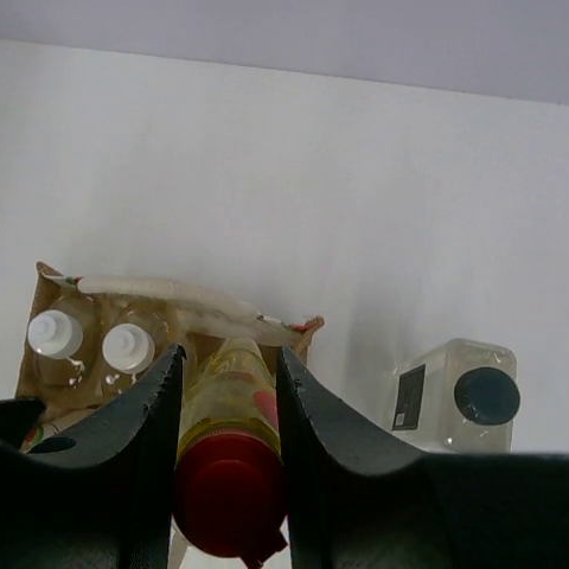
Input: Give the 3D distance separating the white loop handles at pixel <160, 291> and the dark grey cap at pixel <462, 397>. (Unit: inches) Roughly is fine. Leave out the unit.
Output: 9
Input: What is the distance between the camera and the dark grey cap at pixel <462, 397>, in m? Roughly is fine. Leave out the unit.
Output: 0.29
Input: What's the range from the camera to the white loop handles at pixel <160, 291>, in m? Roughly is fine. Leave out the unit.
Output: 0.35
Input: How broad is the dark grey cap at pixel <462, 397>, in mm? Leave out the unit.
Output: 38
